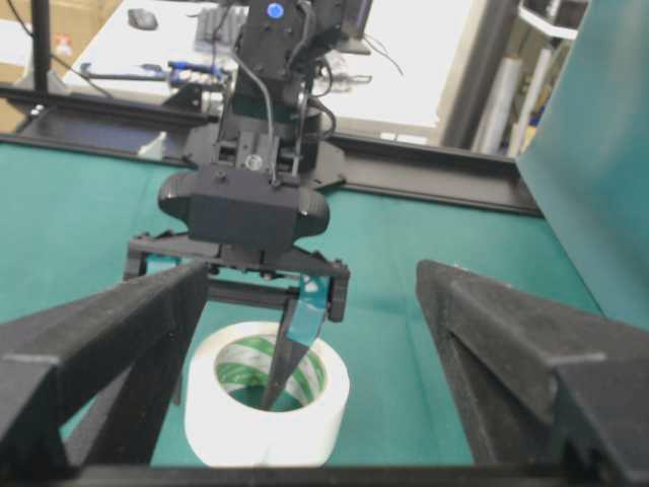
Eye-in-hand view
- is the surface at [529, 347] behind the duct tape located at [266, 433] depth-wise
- no
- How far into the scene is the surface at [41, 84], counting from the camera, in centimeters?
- 91.4cm
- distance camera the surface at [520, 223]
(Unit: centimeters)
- 84.2cm
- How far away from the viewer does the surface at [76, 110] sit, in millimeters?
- 879mm
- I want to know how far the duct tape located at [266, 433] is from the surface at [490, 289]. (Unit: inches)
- 10.5in
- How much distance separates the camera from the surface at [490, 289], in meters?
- 0.123m
